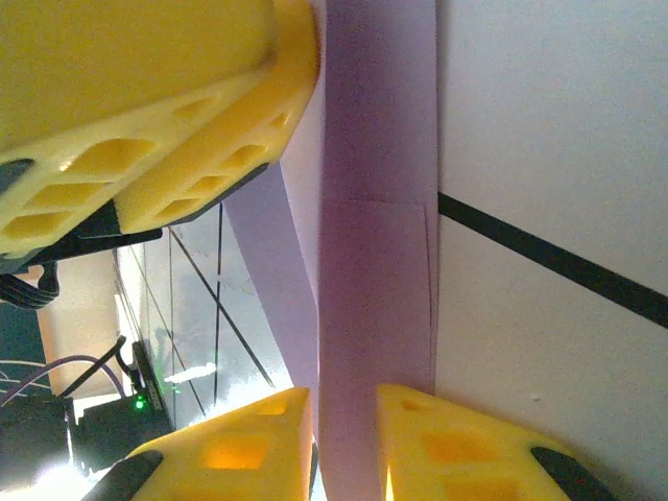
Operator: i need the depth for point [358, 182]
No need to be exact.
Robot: 9 centimeters.
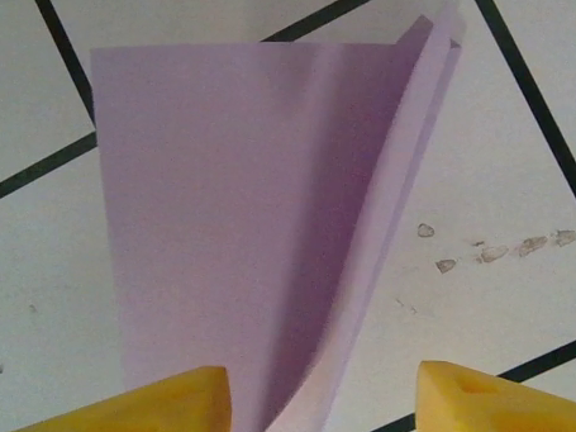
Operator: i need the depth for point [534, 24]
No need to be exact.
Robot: 12 centimeters.
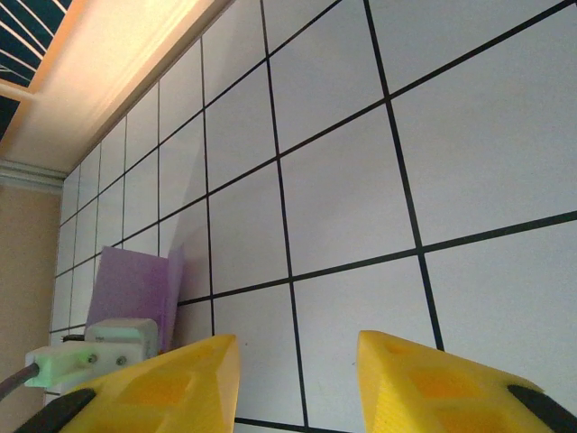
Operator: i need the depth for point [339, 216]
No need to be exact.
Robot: 24 centimeters.
